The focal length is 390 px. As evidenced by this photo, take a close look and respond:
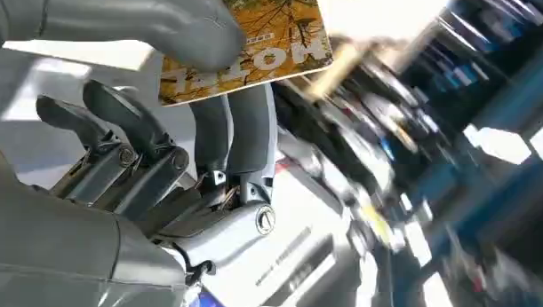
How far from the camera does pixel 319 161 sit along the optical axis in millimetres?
2039

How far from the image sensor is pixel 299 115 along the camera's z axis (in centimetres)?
221.4

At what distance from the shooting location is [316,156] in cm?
204.5

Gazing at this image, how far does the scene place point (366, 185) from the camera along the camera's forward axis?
2.06 m

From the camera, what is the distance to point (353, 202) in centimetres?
202.6

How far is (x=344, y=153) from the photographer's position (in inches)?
83.45

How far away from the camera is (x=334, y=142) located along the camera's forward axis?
215.0cm
